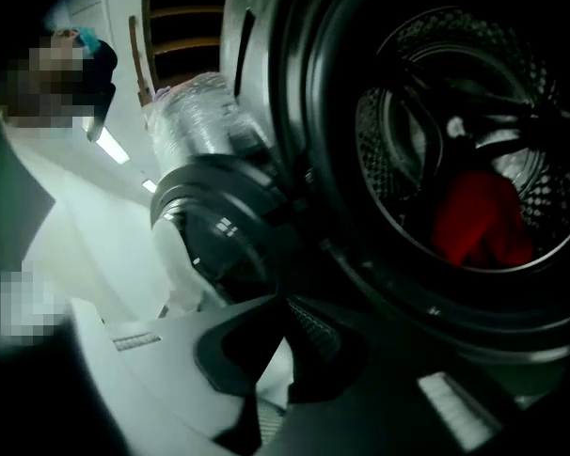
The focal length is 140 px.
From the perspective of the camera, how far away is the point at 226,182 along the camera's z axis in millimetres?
211

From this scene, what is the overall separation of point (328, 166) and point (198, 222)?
22.2 centimetres

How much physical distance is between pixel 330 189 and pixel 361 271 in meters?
0.16

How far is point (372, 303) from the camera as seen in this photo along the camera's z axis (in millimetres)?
234

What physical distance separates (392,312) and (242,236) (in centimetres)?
31.0

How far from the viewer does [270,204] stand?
0.21m

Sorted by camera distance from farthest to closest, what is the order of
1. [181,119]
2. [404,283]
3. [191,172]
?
[181,119]
[191,172]
[404,283]

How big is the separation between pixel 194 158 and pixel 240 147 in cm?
19.3

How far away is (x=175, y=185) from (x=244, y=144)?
0.24 metres

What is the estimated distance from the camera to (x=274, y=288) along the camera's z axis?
254mm

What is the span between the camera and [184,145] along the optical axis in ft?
1.14

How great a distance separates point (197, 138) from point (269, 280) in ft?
1.46

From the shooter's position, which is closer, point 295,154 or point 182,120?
point 295,154

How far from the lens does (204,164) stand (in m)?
0.21

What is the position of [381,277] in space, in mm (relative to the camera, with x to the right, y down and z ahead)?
(160, 83, 201)

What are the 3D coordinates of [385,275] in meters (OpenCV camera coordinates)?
(0.160, 0.076, 0.192)

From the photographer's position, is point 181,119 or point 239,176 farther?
point 181,119

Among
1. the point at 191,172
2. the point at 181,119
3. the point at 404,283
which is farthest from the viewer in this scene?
the point at 181,119

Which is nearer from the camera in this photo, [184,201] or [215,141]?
[184,201]

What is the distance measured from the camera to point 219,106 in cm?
34.3

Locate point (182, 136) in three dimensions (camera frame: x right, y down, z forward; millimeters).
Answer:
(-316, -280, 339)

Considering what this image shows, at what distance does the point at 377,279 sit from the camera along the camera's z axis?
0.21 m

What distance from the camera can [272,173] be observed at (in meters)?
0.23
